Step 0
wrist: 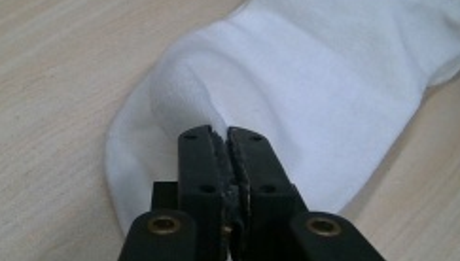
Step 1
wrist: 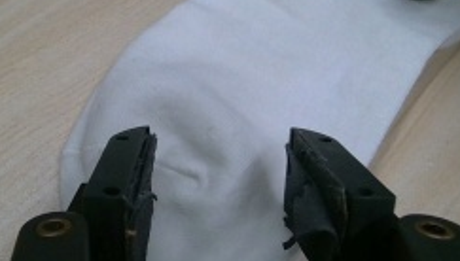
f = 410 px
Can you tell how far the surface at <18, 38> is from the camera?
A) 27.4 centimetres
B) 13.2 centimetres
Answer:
B
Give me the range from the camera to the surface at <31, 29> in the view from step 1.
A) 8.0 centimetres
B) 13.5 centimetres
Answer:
B
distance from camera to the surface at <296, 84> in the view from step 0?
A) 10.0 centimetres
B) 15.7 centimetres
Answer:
B
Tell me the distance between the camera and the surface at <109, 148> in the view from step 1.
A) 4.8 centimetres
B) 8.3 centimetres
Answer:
B
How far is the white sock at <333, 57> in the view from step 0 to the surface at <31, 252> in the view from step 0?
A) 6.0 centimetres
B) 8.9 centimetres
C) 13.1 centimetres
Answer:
C
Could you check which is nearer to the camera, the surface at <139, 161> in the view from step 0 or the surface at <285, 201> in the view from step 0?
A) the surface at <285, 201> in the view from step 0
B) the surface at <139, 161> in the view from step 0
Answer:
A
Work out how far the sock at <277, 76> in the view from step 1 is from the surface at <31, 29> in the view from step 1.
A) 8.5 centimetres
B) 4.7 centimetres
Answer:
A
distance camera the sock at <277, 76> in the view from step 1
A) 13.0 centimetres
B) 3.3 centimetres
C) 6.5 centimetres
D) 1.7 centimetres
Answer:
A
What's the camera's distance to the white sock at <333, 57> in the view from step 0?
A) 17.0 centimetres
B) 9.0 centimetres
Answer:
A
